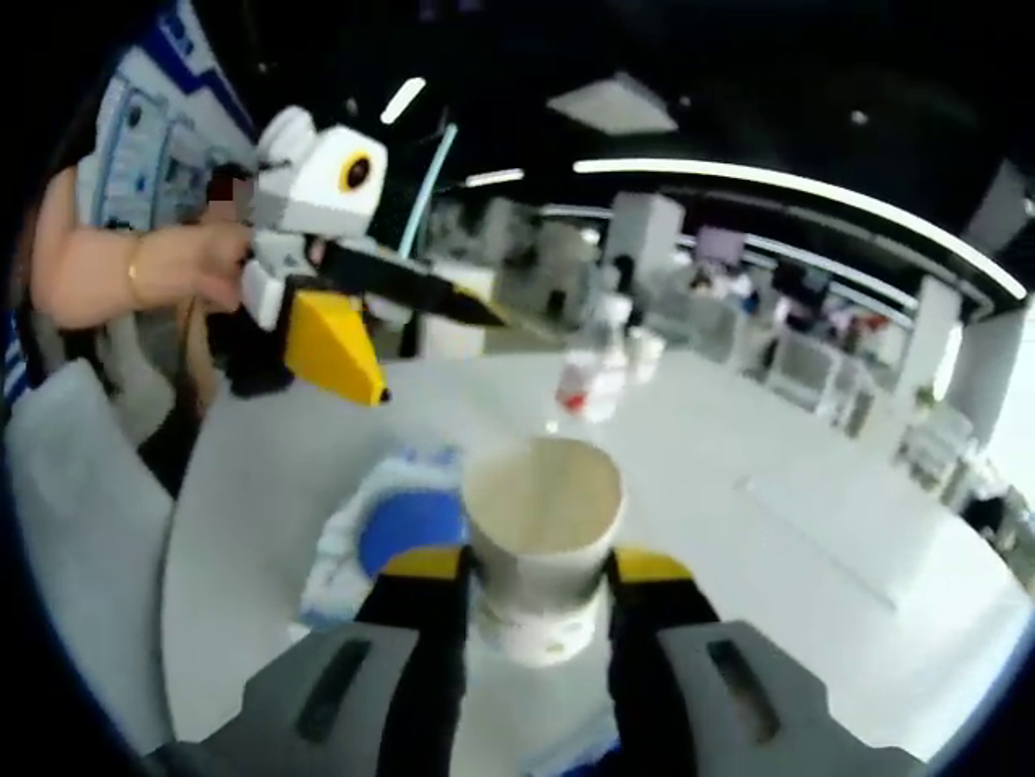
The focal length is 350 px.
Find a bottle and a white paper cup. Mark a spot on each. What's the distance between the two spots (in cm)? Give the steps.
Bottle: at (594, 376), depth ≈ 30.5 cm
White paper cup: at (519, 530), depth ≈ 8.4 cm
Offset in the image plane ≈ 7.8 cm
Depth offset = 30.5 − 8.4 = 22.1 cm
Straight-line distance = √(offset in the image plane² + depth offset²) = √(7.8² + 22.1²) = 23.4 cm
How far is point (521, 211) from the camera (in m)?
5.09
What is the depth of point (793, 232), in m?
3.59
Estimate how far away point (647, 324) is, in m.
2.72
